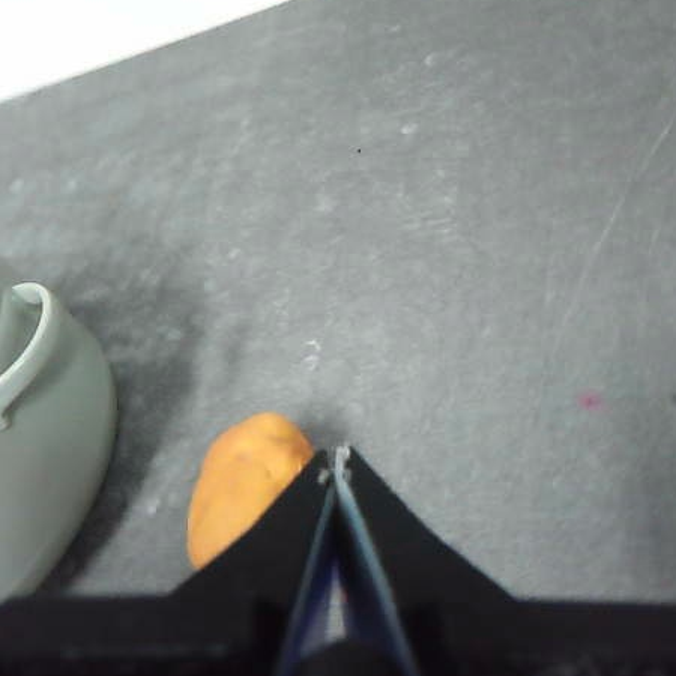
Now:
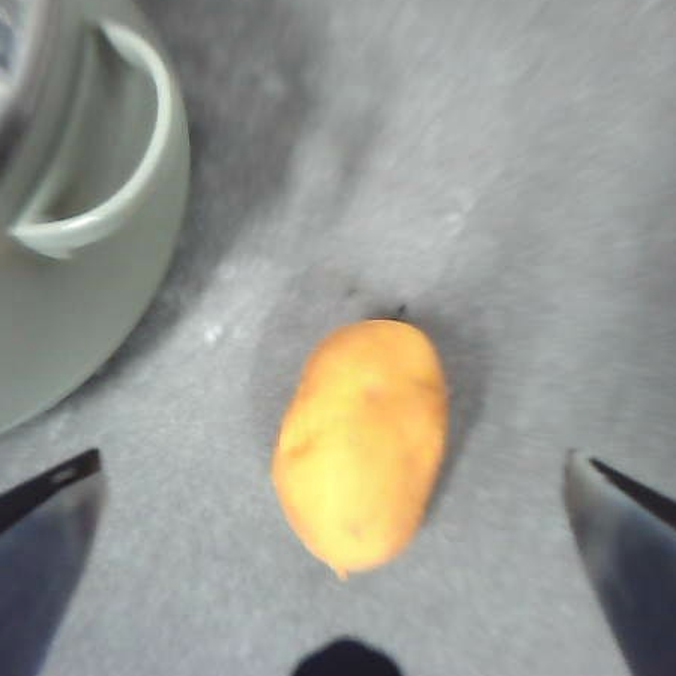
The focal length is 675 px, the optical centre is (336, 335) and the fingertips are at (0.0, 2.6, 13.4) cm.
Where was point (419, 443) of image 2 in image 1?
[283, 477]
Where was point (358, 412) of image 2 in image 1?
[232, 470]
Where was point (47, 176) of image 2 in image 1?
out of view
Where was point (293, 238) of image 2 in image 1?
[203, 417]
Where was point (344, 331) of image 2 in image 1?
[226, 435]
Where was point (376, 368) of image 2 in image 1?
[243, 439]
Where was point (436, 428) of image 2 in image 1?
[295, 464]
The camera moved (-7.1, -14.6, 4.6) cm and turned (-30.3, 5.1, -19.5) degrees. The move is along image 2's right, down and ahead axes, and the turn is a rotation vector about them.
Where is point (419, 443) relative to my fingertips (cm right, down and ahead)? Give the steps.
Match in image 1: (283, 477)
Lens distortion: small
With the camera's turn undone = (283, 477) rotated by (30.3, -5.1, 19.5) degrees = (235, 78)
Disparity in y = 78 - 443 = -365 px
Pixels from centre = 78 - 335 = -257 px
Depth = (focal length * move down - pixels from centre * move ahead) / disparity = (675 * (-14.6) - (-257) * 4.6) / (-365) = (-9855 - (-1182.2)) / (-365) = -8672.8 / (-365) = 23.8 cm
Right of the camera = (x - centre x) * depth / focal length = (419 - 336) * 23.8 / 675 = 2.9 cm
Down from the camera = (y - centre y) * depth / focal length = (443 - 335) * 23.8 / 675 = 3.8 cm
From the fingertips = (right, down, depth) - fingertips = (2.9, 3.8, 23.8) - (0.0, 2.6, 13.4) = (2.9, 1.2, 10.4) cm
Is that point where the fingertips would close? no
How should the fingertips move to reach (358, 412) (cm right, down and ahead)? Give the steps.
Match in image 1: (232, 470)
Lens distortion: small
With the camera's turn undone = (232, 470) rotated by (30.3, -5.1, 19.5) degrees = (184, 50)
Disparity in y = 50 - 412 = -362 px
Pixels from centre = 50 - 335 = -285 px
Depth = (focal length * move down - pixels from centre * move ahead) / disparity = (675 * (-14.6) - (-285) * 4.6) / (-362) = (-9855 - (-1311)) / (-362) = -8544 / (-362) = 23.6 cm
Right of the camera = (x - centre x) * depth / focal length = (358 - 336) * 23.6 / 675 = 0.8 cm
Down from the camera = (y - centre y) * depth / focal length = (412 - 335) * 23.6 / 675 = 2.7 cm
From the fingertips = (right, down, depth) - fingertips = (0.8, 2.7, 23.6) - (0.0, 2.6, 13.4) = (0.8, 0.1, 10.2) cm
Is that point where the fingertips would close? no
